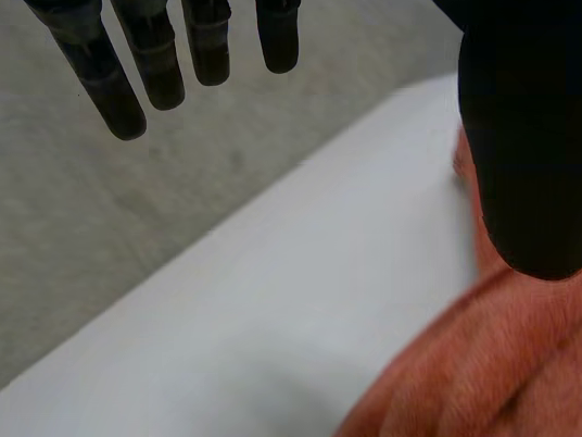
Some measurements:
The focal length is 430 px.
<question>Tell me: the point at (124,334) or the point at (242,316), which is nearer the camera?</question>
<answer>The point at (242,316)</answer>
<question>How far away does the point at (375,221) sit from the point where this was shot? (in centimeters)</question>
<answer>About 43.9 cm</answer>
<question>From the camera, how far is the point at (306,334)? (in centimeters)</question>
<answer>About 32.8 cm</answer>
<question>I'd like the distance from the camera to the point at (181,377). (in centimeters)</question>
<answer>About 35.7 cm</answer>
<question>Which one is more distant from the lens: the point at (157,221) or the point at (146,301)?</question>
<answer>The point at (157,221)</answer>
